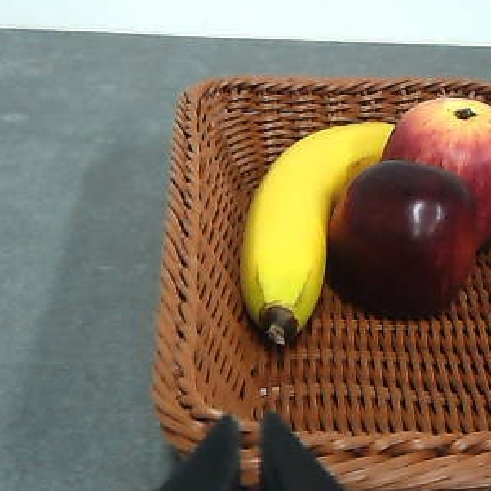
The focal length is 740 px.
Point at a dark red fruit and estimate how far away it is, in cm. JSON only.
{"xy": [403, 237], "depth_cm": 30.8}
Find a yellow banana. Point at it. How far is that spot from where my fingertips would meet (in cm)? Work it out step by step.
Where the fingertips would meet: at (256, 436), depth ≈ 12.3 cm
Yellow banana: at (299, 217), depth ≈ 32.9 cm
Forward = object depth - fingertip depth = 32.9 - 12.3 = 20.6 cm
Right of the fingertips ≈ 2.1 cm
Down from the fingertips ≈ -4.8 cm
Total distance = √(forward² + right² + down²) = √(20.6² + 2.1² + (-4.8)²) = 21.3 cm
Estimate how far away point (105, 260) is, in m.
0.387
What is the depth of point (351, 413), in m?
0.287
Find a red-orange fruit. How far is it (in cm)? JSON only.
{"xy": [464, 147], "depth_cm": 34.2}
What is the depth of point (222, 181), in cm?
38.3
